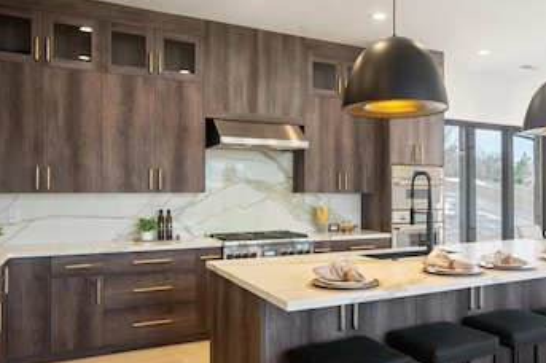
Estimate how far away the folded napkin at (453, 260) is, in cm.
260.0
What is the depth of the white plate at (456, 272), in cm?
251.8
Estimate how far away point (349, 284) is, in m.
2.17
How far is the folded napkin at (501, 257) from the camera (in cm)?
277.0
